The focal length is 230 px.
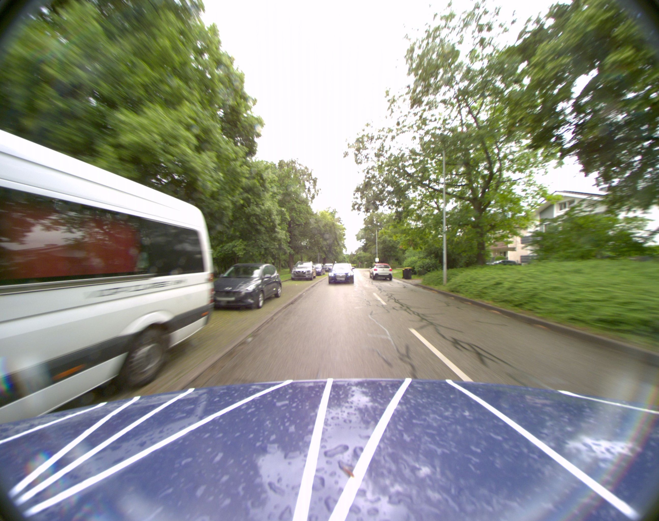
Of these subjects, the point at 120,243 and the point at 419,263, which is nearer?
the point at 120,243

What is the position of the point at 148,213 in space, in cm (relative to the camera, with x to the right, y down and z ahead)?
(-242, -66, 307)

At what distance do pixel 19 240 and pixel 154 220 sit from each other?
4.55 ft

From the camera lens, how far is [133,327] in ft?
8.83

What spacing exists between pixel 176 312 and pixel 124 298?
863mm

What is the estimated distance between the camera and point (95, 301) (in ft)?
7.42

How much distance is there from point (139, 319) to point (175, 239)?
1.24 metres

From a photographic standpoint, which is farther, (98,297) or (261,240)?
(261,240)

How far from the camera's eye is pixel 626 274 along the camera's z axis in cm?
650

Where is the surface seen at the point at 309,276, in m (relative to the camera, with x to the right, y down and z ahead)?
(-1.76, 1.06, 18.82)

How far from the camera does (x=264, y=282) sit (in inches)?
324

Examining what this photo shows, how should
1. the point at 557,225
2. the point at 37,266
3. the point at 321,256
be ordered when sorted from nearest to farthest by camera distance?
the point at 37,266 → the point at 557,225 → the point at 321,256

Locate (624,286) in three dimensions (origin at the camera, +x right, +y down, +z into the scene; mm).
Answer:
(7142, 562, 5637)

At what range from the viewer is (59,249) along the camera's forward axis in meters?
2.15

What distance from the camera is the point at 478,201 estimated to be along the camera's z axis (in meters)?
14.4

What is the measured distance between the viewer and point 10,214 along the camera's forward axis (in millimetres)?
1736

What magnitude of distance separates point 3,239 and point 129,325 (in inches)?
49.9

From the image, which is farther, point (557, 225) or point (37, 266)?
point (557, 225)

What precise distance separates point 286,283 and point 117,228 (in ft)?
49.0

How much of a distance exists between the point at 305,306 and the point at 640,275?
9.77 m

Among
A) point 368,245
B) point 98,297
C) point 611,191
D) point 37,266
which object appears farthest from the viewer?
point 368,245

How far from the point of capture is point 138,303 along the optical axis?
2763mm

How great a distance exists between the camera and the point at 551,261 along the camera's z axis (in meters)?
10.2
